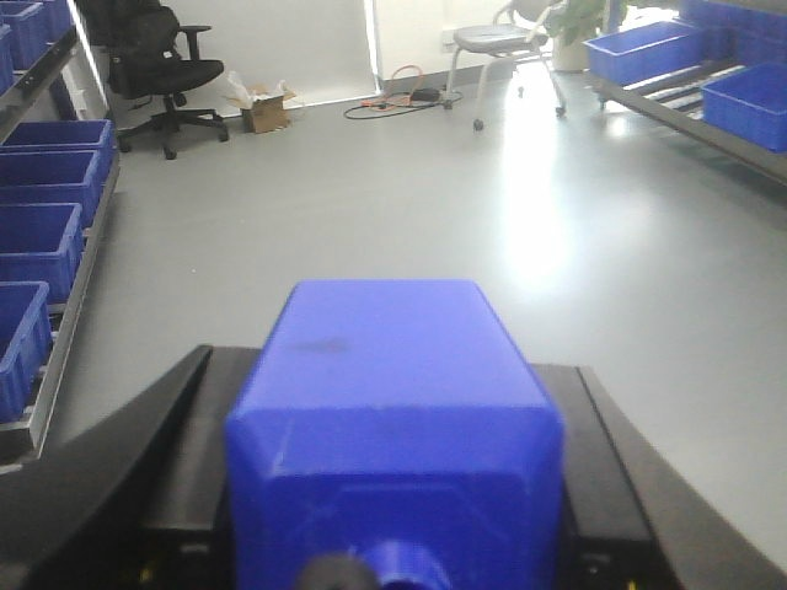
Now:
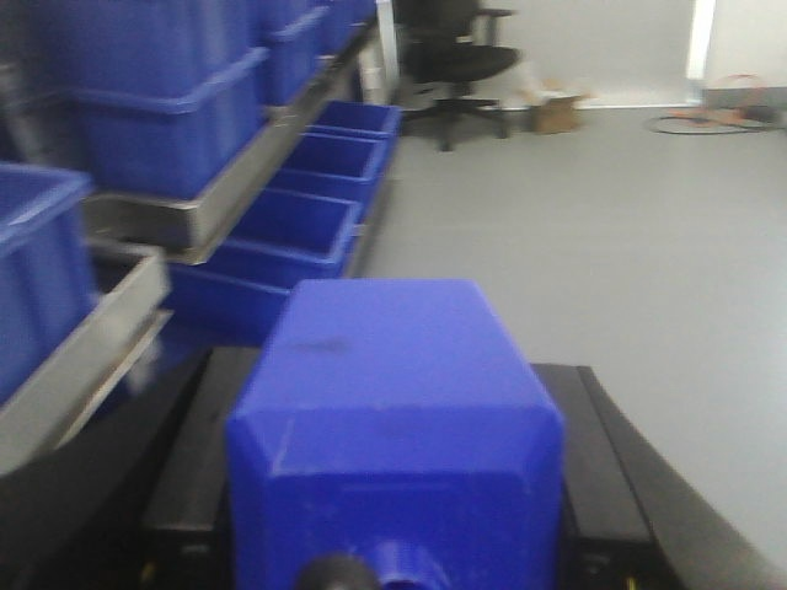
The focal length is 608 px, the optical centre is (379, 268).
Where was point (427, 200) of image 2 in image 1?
[161, 208]
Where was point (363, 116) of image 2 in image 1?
[75, 131]
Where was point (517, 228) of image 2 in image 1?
[253, 217]
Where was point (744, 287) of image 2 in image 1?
[439, 229]
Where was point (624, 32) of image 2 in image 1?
[311, 37]
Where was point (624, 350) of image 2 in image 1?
hidden
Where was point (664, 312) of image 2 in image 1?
[386, 260]
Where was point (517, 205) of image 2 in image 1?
[250, 198]
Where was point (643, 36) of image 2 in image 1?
[328, 39]
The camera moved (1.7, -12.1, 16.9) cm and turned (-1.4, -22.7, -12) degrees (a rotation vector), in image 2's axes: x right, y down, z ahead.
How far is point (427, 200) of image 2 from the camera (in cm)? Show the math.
Same point in image 1: (161, 208)
Lens distortion: small
With the camera's turn undone = (161, 208) rotated by (1.4, 22.7, 12) degrees = (426, 179)
Shift in y = 179 - 200 = -21 px
Pixels from centre = 179 - 268 = -89 px
Depth = (focal length * move down - pixels from centre * move ahead) / shift = (608 * (-12.1) - (-89) * 16.9) / (-21) = (-7356.8 - (-1504.1)) / (-21) = -5852.7 / (-21) = 278.7 cm
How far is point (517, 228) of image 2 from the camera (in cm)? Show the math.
Same point in image 1: (253, 217)
Lens distortion: small
With the camera's turn undone = (253, 217) rotated by (1.4, 22.7, 12) degrees = (510, 202)
Shift in y = 202 - 228 = -26 px
Pixels from centre = 202 - 268 = -66 px
Depth = (focal length * move down - pixels from centre * move ahead) / shift = (608 * (-12.1) - (-66) * 16.9) / (-26) = (-7356.8 - (-1115.4)) / (-26) = -6241.4 / (-26) = 240.1 cm
